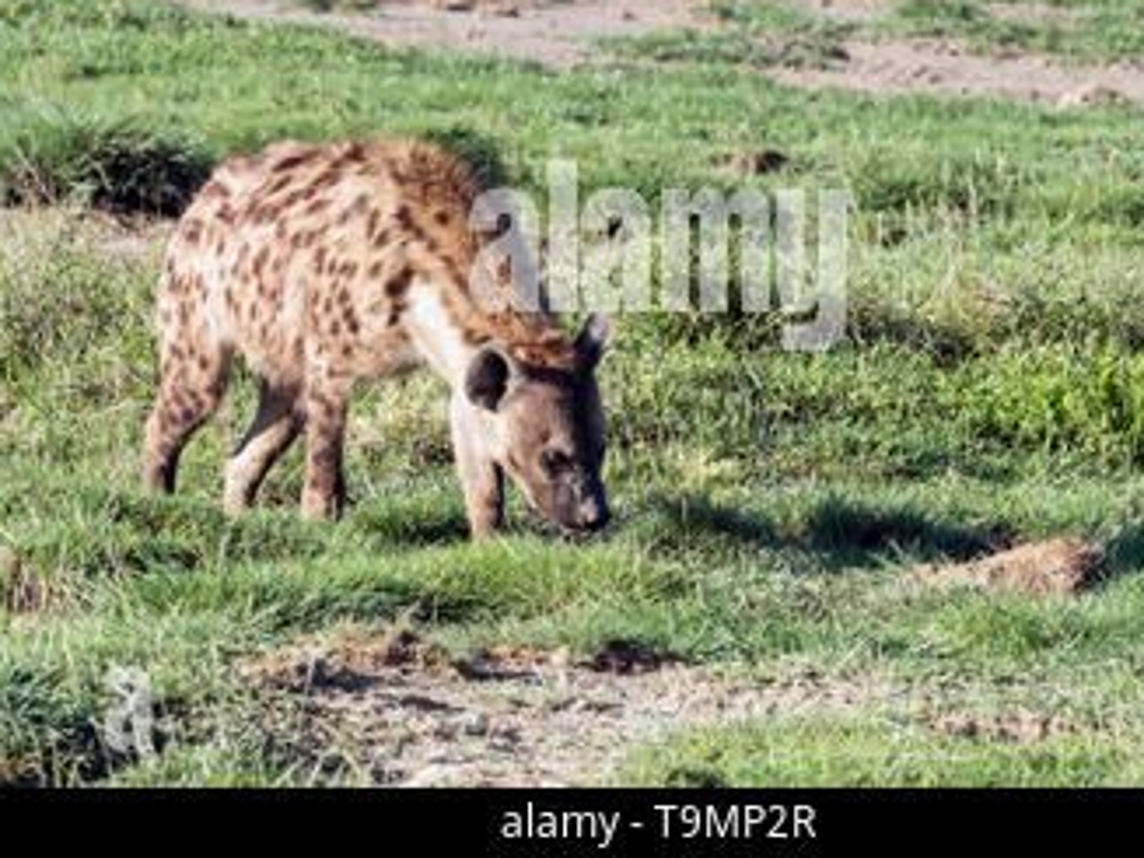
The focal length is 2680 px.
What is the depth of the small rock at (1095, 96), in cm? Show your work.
Opposite edges: (1056, 101), (1126, 98)
Physical size ≈ 37.5 cm
Size in the image = √((1126 − 1056)² + (101 − 98)²) = 70 px
Distance = focal length × physical size ÷ size in the image = 2680 × 37.5 ÷ 70 = 1435.7 cm
